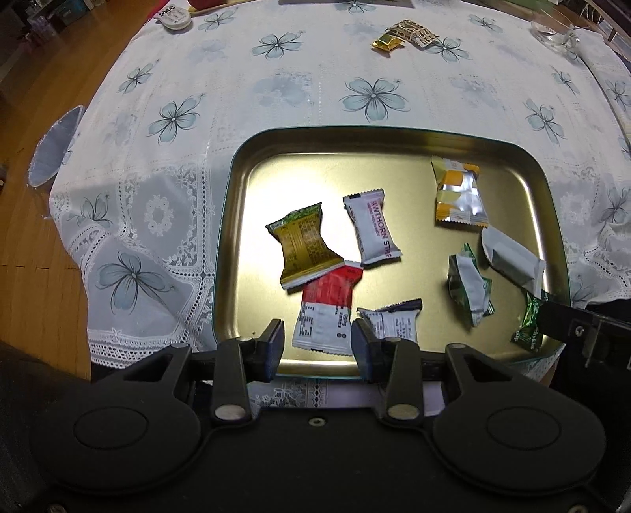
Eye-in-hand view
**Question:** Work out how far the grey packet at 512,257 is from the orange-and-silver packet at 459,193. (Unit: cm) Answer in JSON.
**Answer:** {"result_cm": 7.5}

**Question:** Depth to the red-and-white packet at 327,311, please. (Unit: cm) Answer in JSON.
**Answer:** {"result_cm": 22.8}

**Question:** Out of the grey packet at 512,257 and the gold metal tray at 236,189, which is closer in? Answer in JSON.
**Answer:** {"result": "grey packet"}

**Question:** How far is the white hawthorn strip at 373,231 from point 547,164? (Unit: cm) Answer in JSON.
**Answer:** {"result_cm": 25.6}

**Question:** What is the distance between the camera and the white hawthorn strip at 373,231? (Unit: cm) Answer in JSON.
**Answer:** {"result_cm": 23.8}

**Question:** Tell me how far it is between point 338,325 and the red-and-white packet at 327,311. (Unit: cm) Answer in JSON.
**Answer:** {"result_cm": 1.4}

